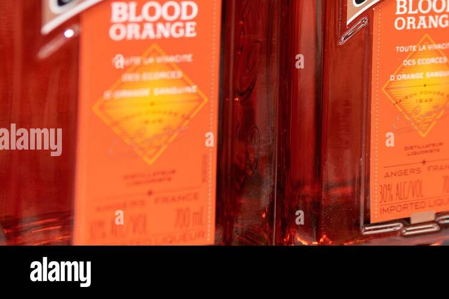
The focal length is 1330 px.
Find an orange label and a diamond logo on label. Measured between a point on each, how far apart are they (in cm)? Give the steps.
Orange label: at (149, 96), depth ≈ 42.3 cm
Diamond logo on label: at (150, 104), depth ≈ 42.3 cm
Difference in the image plane ≈ 0.2 cm
Depth difference = 42.3 − 42.3 = 0.0 cm
Distance = √(difference in the image plane² + depth difference²) = √(0.2² + 0.0²) = 0.2 cm
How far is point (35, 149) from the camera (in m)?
0.413
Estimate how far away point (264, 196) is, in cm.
44.3
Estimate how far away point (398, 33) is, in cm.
45.9
